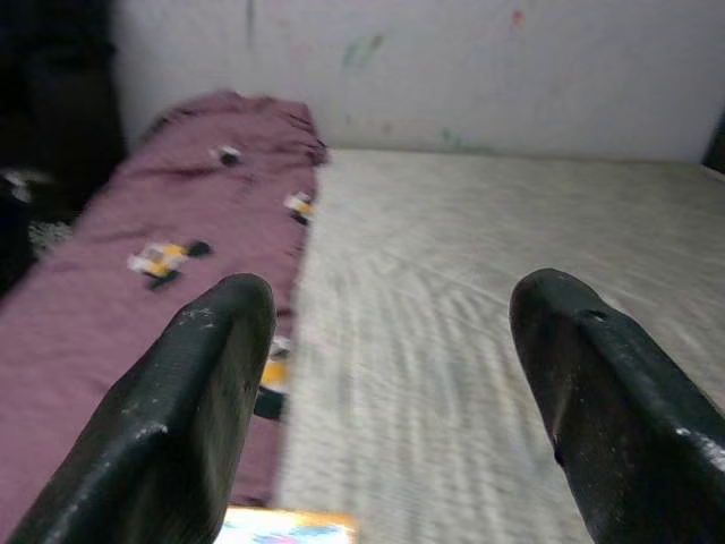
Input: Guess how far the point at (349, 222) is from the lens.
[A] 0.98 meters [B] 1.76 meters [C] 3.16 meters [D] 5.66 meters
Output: [A] 0.98 meters
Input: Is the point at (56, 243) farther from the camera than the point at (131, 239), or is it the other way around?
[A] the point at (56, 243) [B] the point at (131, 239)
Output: [A] the point at (56, 243)
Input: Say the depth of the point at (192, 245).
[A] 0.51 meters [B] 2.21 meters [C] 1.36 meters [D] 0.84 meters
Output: [D] 0.84 meters
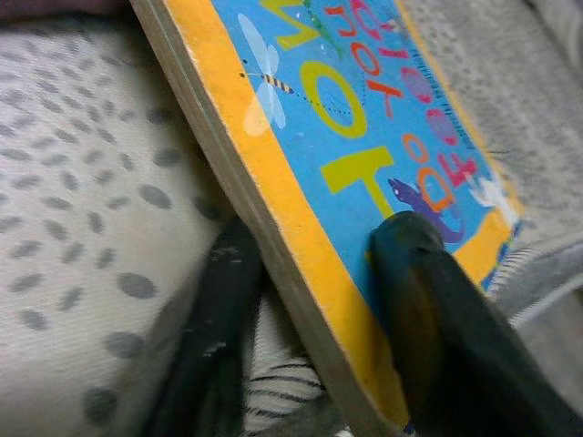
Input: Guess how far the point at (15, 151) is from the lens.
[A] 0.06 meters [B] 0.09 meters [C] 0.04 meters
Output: [B] 0.09 meters
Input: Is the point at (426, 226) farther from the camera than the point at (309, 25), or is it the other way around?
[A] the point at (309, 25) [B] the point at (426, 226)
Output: [A] the point at (309, 25)
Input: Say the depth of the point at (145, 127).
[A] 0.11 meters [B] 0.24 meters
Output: [A] 0.11 meters
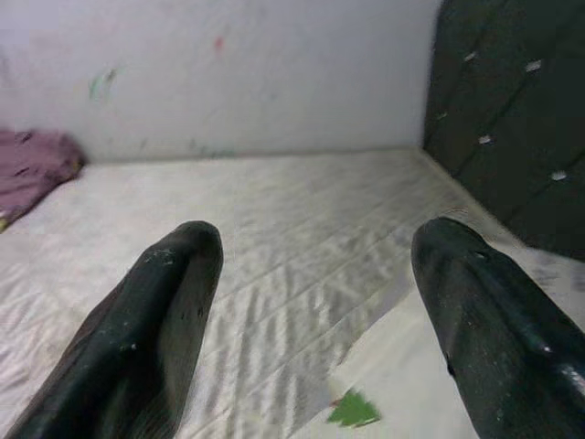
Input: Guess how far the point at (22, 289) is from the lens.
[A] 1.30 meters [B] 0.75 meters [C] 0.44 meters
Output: [B] 0.75 meters
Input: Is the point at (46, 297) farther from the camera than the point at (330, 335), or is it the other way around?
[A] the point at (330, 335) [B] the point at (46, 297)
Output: [B] the point at (46, 297)
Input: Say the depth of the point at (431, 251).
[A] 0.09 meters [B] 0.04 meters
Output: [A] 0.09 meters
